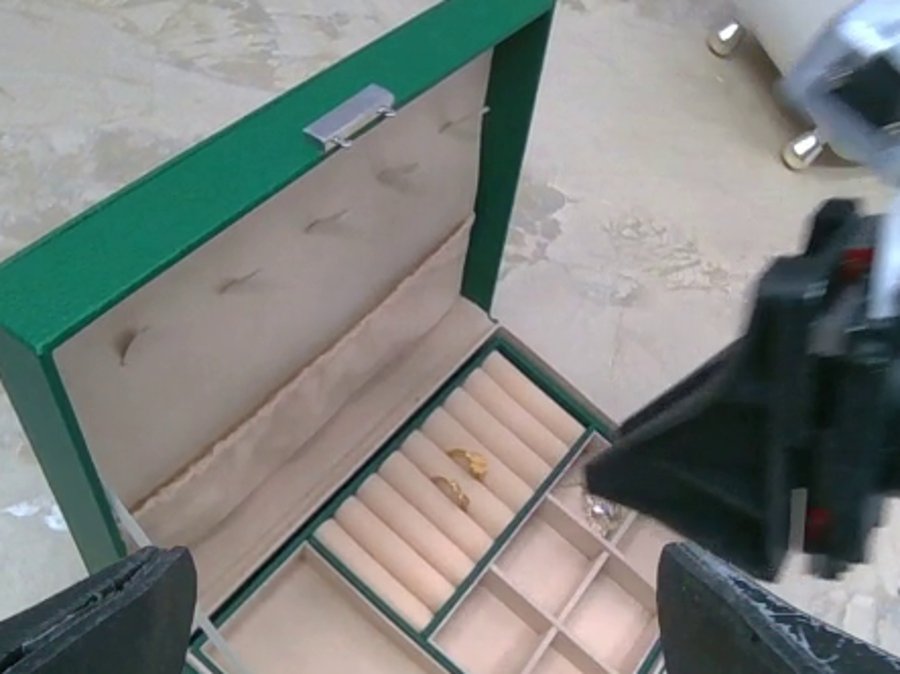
the green jewelry box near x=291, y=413 distance along gripper axis (millimetres):
153
the green jewelry box sideways distance from gripper (millimetres; positive means right):
-62
